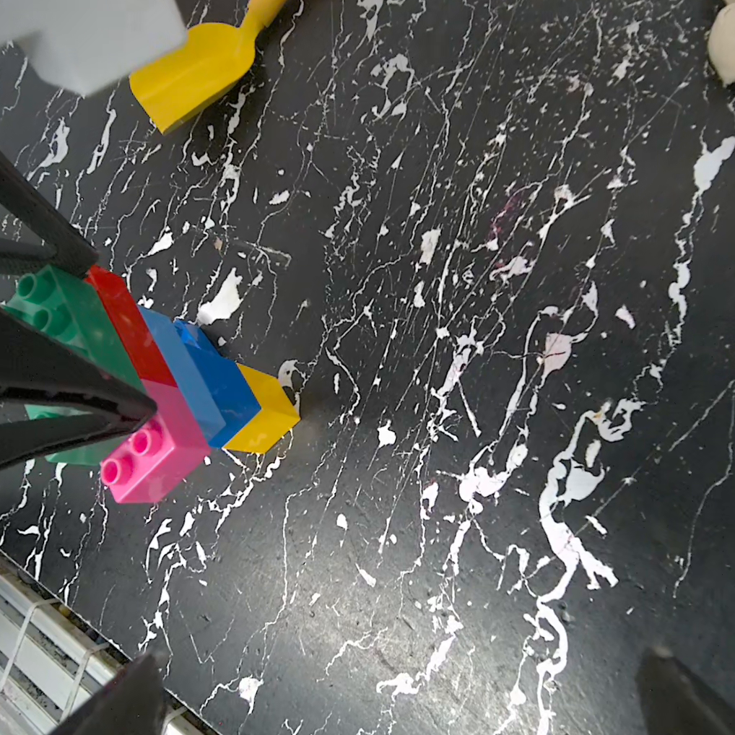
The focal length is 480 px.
gap fingertips the yellow shovel - 388 mm
lateral correction for the pink brick - left
remaining stroke from fingertips to the pink brick - 86 mm
